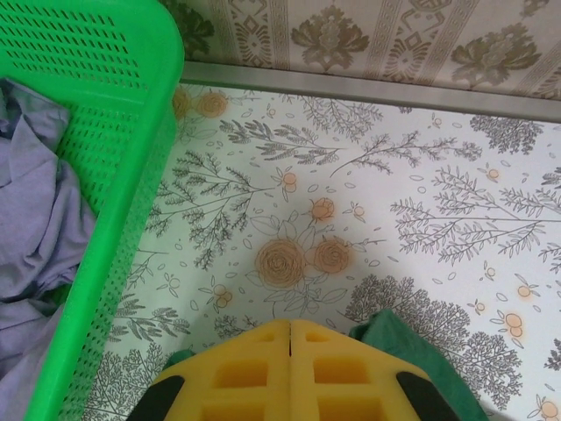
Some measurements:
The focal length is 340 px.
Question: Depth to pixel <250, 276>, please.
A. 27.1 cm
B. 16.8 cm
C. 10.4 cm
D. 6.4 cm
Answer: A

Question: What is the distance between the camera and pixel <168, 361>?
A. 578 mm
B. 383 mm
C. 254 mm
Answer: C

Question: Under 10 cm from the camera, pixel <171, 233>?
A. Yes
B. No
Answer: B

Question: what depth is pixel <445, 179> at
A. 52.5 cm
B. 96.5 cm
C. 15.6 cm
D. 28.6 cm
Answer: D

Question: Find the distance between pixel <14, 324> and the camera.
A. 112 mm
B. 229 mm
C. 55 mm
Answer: B

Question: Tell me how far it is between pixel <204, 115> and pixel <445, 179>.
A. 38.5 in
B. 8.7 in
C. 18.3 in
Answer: B

